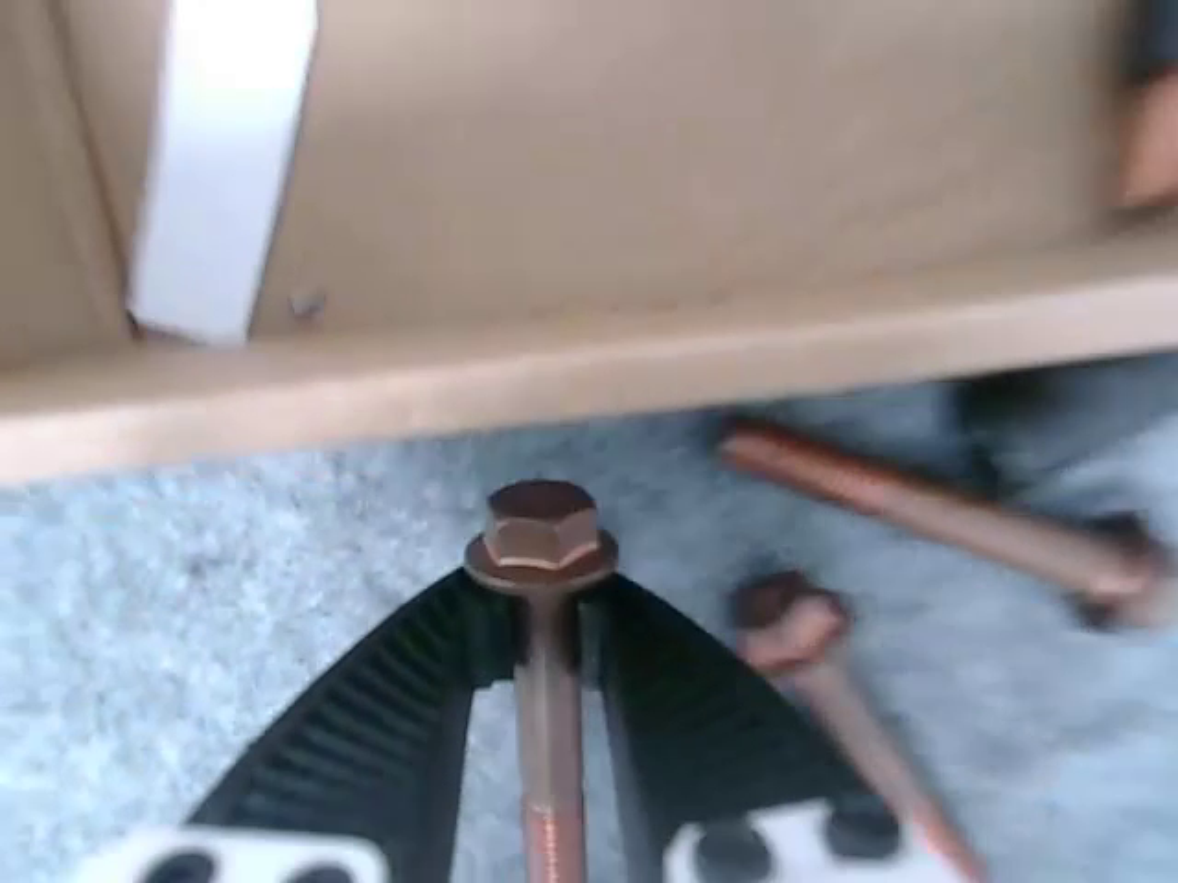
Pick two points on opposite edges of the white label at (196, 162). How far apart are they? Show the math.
Physical span ≈ 2.1 cm
Edges: (148, 155), (286, 176)
Span in the image = √((286 - 148)² + (176 - 155)²) = 140 px
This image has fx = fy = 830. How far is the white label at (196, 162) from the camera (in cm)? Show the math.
Depth = focal length · physical span / span in the image = 830 · 2.1 / 140 = 12.4 cm
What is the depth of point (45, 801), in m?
0.146
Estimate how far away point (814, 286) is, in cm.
12.9
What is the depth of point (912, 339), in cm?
6.6
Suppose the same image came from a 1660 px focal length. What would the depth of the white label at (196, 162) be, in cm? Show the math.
Depth = focal length · physical span / span in the image = 1660 · 2.1 / 140 = 24.9 cm
